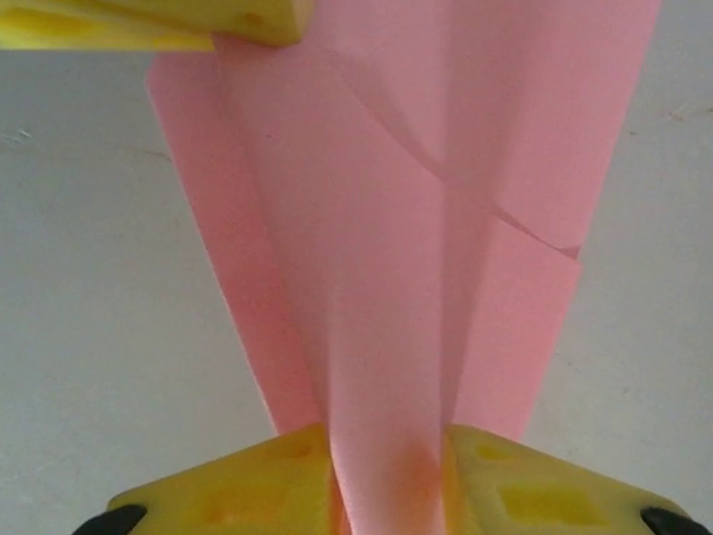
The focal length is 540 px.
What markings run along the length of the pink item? Fold lines and creases
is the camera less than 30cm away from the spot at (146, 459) Yep.
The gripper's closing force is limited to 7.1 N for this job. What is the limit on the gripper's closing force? 7.1 N
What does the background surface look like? It is a plain, pale grey surface with a few small scuffs or marks.
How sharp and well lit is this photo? The photo is slightly soft and grainy, with muted, uneven lighting.
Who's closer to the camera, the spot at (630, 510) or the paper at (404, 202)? The spot at (630, 510).
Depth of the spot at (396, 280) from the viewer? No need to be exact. Approx. 11cm.
